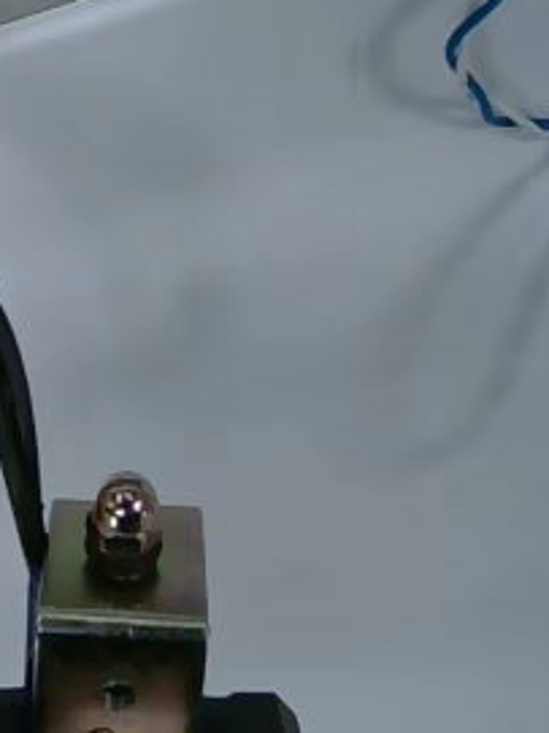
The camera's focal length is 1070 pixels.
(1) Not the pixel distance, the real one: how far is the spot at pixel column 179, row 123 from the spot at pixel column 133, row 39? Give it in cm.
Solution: That's roughly 1.1 centimetres.
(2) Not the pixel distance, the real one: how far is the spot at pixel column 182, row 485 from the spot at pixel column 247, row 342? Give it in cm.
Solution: That's roughly 2.2 centimetres.
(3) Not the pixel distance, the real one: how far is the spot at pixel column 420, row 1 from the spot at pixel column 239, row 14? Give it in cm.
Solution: That's roughly 2.0 centimetres.
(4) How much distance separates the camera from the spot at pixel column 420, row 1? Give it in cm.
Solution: Its depth is about 11.4 centimetres.
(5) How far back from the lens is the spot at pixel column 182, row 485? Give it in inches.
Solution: 5.5 inches or so.
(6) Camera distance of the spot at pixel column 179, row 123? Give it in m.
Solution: It's 0.114 metres away.
